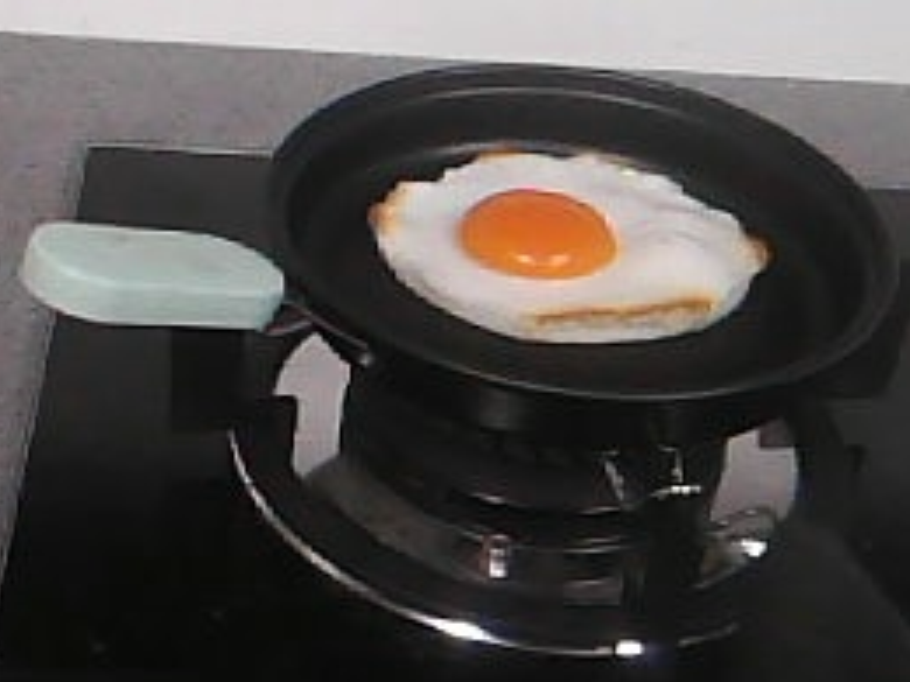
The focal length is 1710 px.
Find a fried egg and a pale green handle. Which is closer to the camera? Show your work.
Fried egg: pixel (530, 246), depth ≈ 45.8 cm
Pale green handle: pixel (110, 274), depth ≈ 37.0 cm
Comparison: 37.0 < 45.8
Closer to the camera: pale green handle
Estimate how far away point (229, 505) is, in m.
0.480
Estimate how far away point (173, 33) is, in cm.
72.8
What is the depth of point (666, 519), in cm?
44.5
